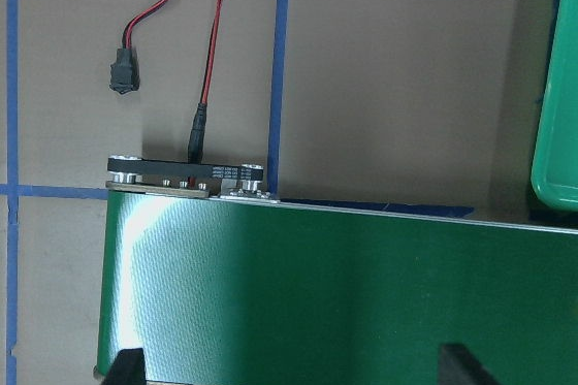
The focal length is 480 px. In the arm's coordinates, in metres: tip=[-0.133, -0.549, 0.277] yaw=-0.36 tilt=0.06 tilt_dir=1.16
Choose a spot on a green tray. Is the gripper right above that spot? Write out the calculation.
Green tray: at (555, 152)
Where the gripper would land: (268, 246)
Offset right in the picture ≈ 0.260 m
Offset up in the picture ≈ 0.069 m
Picture right, in the arm's axes = (cos(yaw), sin(yaw)) = (cos(-0.36), sin(-0.36)) = (0.936, -0.352)
Picture up, in the arm's axes = (-sin(yaw), cos(yaw)) = (0.352, 0.936)
Move = offset right × picture right + offset up × picture up = 0.260 × (0.936, -0.352) + 0.069 × (0.352, 0.936) = (0.268, -0.027) m
Target = tip + move = (-0.133, -0.549) + (0.268, -0.027) = (0.135, -0.576) m
Length of the move = √(0.268² + (-0.027)²) = 0.269 m
Lined up (within 0.02 m)? 0.269 ≥ 0.02, so no
